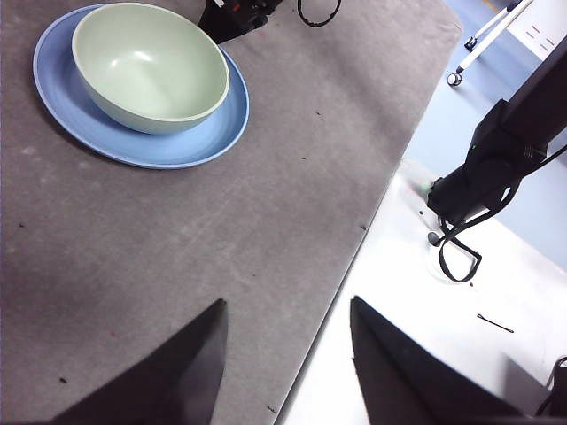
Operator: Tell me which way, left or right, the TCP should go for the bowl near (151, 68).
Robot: left
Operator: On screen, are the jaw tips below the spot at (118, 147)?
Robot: yes
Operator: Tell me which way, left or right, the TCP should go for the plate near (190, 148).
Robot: left
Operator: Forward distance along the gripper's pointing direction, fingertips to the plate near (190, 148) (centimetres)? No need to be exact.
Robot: around 30 centimetres
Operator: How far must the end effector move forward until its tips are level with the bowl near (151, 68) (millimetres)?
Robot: around 354 millimetres
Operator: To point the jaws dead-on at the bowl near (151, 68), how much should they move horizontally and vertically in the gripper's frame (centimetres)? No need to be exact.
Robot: 15 centimetres to the left and 6 centimetres up
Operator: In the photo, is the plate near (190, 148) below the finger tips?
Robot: no
